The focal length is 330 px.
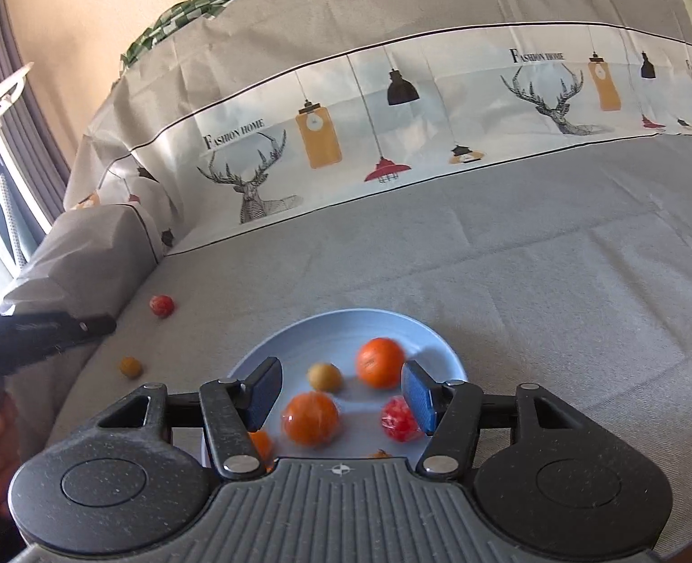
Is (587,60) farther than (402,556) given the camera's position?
Yes

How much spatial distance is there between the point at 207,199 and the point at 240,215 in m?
0.102

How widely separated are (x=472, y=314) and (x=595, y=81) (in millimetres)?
616

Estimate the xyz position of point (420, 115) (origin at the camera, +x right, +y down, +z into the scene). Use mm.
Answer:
(133, -294, 544)

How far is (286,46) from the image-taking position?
1.664 ft

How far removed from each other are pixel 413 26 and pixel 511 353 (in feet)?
1.857

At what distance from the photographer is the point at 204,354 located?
1.137ft

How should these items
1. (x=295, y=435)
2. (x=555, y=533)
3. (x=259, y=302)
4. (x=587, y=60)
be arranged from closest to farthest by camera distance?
(x=555, y=533) < (x=295, y=435) < (x=259, y=302) < (x=587, y=60)

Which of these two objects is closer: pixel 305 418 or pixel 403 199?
pixel 305 418

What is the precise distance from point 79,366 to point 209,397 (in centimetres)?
41.9

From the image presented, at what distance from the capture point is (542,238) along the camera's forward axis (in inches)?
12.56

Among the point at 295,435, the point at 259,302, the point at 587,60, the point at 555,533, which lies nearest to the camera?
the point at 555,533

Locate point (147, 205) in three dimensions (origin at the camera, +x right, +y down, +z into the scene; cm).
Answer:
(-37.7, -14.5, 55.7)

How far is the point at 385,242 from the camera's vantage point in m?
0.404

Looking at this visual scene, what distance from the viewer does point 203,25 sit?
494 mm

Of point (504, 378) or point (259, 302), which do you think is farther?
point (259, 302)

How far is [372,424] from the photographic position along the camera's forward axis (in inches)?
8.90

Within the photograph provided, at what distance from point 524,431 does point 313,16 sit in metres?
0.672

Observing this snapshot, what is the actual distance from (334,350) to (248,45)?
0.575m

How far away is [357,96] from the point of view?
1.778ft

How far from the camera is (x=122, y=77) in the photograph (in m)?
0.543

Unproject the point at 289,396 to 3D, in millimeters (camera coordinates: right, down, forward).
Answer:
(-46, 95, 268)

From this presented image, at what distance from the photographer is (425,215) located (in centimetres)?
42.1
